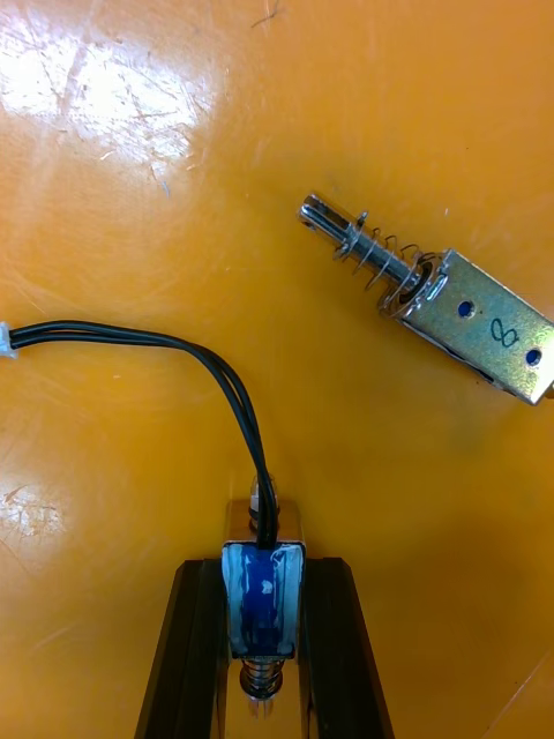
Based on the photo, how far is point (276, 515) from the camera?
0.296ft

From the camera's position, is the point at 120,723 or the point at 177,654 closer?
the point at 177,654

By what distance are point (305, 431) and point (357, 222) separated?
0.042m

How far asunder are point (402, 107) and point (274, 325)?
0.045 meters

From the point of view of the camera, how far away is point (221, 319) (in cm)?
8.6

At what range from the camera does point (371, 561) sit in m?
0.104

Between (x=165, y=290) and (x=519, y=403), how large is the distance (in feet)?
0.253

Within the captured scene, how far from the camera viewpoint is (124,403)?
0.090 m

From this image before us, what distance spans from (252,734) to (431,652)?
5.2cm

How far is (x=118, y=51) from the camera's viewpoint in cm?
7.4

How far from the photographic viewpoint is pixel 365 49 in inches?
2.99

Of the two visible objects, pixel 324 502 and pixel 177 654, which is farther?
pixel 324 502

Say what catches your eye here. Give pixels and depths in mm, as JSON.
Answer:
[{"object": "black lead", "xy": [226, 370], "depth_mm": 88}]

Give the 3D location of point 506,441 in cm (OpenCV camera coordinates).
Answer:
(5.2, 1.8, 9.8)

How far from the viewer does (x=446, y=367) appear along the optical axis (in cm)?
9.2

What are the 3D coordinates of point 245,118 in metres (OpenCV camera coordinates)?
(-0.004, -0.041, 0.078)

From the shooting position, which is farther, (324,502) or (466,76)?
(324,502)

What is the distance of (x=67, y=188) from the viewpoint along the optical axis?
78mm
